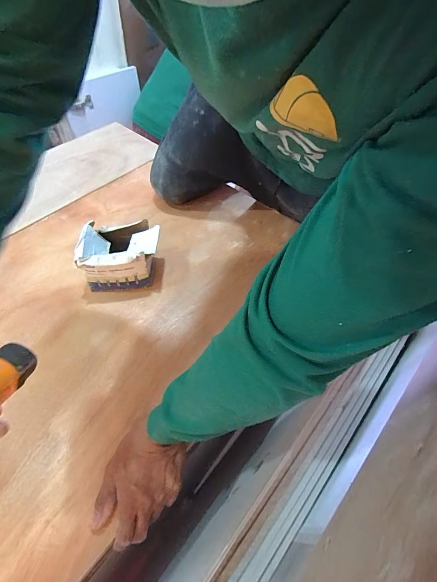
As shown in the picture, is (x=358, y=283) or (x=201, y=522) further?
(x=201, y=522)

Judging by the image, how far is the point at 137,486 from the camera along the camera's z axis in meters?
0.40

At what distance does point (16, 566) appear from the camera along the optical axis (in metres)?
0.38

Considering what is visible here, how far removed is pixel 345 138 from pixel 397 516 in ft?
0.74

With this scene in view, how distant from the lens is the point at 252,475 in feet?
1.58

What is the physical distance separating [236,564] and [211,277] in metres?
0.47

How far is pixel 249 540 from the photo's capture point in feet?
1.25

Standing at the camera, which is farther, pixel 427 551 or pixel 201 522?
pixel 201 522

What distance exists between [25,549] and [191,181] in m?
0.67

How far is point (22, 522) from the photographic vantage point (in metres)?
0.41

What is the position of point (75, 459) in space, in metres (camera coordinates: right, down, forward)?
(-0.211, 0.249, 0.456)

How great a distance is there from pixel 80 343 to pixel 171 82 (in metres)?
1.46

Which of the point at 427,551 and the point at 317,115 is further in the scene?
the point at 317,115

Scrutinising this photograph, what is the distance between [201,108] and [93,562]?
743 millimetres

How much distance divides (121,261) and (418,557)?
533 millimetres

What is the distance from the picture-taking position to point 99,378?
0.53m

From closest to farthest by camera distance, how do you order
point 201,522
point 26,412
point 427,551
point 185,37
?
point 427,551, point 185,37, point 26,412, point 201,522

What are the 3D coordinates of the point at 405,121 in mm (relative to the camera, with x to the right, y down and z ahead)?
(87, -79, 144)

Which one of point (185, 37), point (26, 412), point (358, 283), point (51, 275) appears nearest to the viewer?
point (358, 283)

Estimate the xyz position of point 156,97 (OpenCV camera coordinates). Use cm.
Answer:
(-31.7, -98.3, 156.7)

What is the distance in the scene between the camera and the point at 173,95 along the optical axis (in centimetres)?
149.5

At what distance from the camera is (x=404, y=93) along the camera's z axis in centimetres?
13.8

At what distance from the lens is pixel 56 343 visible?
56.0 cm
